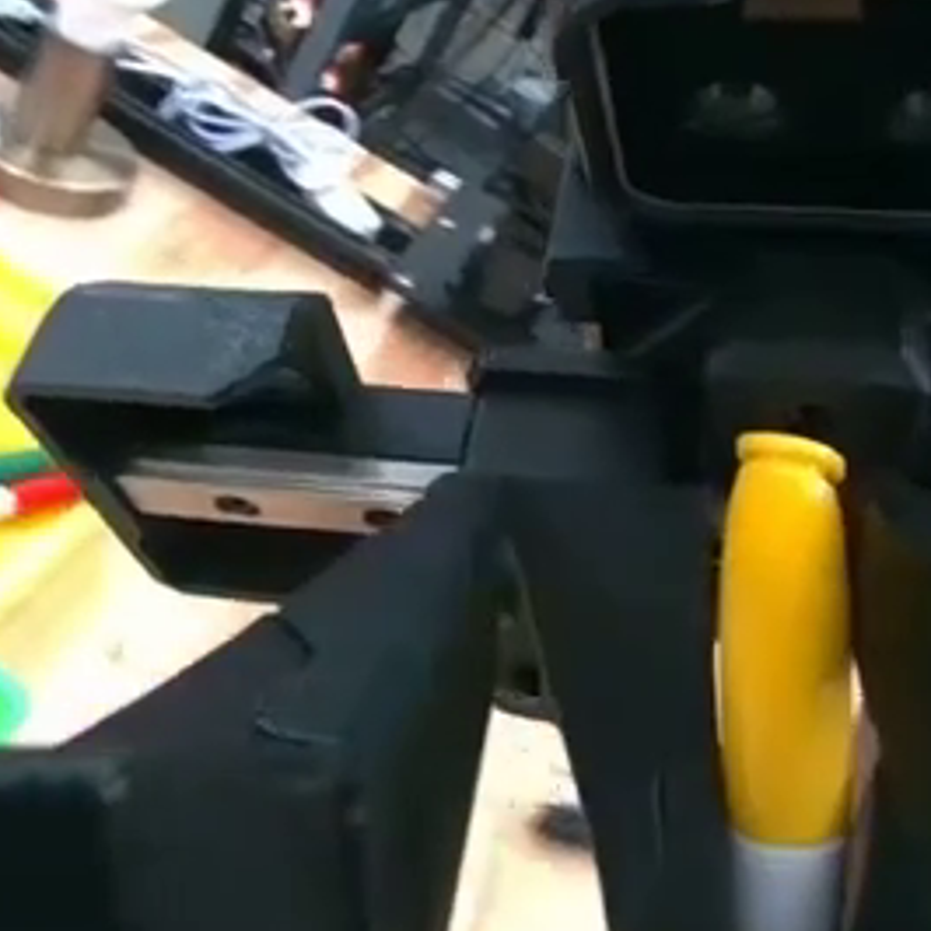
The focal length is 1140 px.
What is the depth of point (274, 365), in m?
0.125
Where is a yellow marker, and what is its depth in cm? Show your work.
Pixel: (785, 652)
Edge pixels: (715, 689), (855, 689)
Size in pixels = 855 - 715 = 140 px
Physical size ≈ 1.2 cm
Depth = focal length × physical size / size in pixels = 1140 × 1.2 / 140 = 9.8 cm
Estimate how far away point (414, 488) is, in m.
0.137
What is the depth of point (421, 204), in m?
0.778
